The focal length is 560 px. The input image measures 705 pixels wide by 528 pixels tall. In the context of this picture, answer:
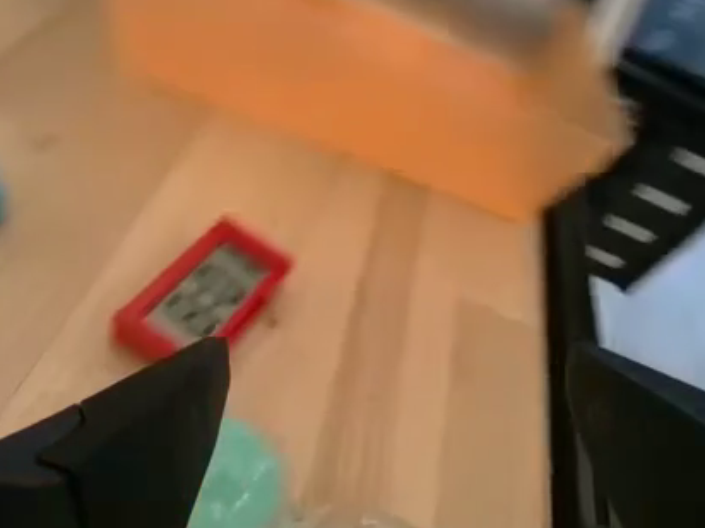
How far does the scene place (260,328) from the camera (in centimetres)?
21.1

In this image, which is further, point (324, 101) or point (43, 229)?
point (324, 101)

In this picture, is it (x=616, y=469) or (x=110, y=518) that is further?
(x=616, y=469)

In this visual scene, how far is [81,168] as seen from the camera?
0.225 m

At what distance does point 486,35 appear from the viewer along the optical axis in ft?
1.354

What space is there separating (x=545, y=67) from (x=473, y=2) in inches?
2.81

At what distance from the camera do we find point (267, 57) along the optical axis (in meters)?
0.253

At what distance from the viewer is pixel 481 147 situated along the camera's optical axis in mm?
275

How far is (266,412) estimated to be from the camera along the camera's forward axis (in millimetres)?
192

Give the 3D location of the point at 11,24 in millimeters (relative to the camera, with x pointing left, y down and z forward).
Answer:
(164, -115, 261)

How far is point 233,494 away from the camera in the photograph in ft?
0.562

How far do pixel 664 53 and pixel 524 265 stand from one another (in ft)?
1.054

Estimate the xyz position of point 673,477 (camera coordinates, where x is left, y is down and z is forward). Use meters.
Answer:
(-0.044, 0.030, 0.076)

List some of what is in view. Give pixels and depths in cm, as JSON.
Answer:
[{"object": "flat red rectangle", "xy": [202, 287], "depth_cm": 19.9}]

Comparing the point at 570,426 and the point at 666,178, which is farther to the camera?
the point at 666,178

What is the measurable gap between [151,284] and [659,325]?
171.0 centimetres

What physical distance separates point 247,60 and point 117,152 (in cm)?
7.3

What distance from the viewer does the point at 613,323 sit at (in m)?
1.523
